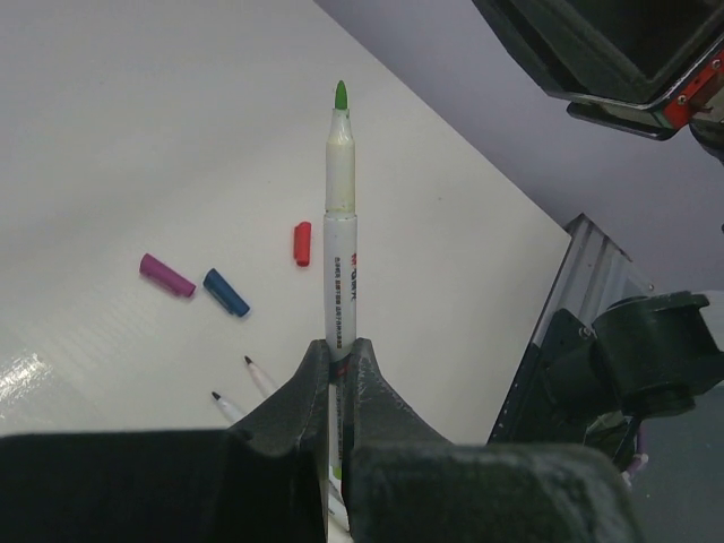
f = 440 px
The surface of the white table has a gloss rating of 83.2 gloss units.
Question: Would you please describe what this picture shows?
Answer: A dark two-fingered gripper holds a white marker with a green tip above a white table where loose coloured caps and other markers are lying.

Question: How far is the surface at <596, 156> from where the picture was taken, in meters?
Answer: 0.573 m

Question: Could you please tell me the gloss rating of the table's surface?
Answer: The table's surface has a gloss rating of 83.2 gloss units.

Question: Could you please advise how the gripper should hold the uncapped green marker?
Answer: By its barrel, avoiding the tip.

